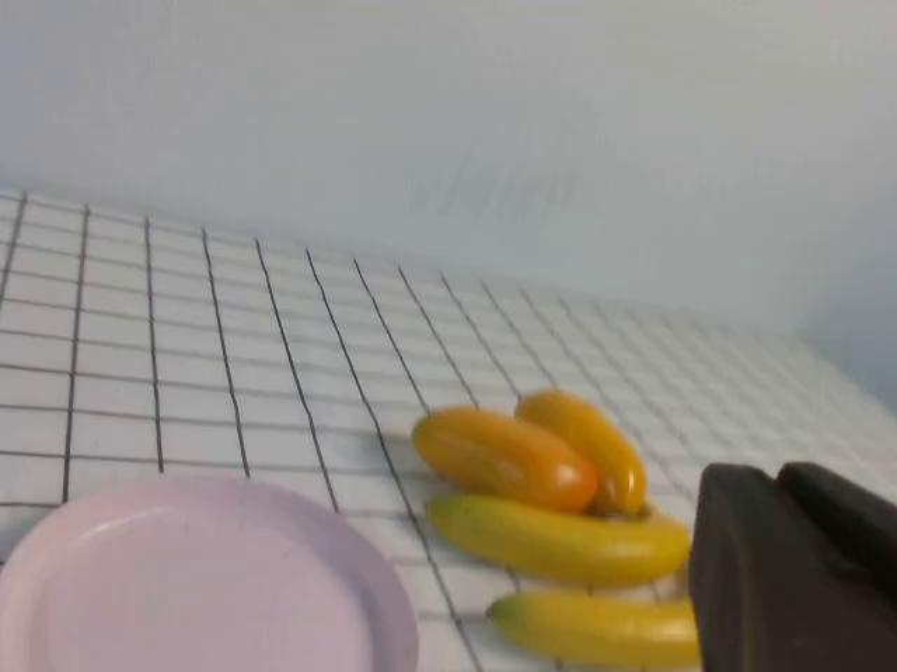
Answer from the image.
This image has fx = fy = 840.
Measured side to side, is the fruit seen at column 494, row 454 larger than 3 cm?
yep

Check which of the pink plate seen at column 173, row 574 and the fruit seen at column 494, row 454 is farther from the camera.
The fruit sits farther back.

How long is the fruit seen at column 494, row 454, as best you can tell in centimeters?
About 11.9 cm.

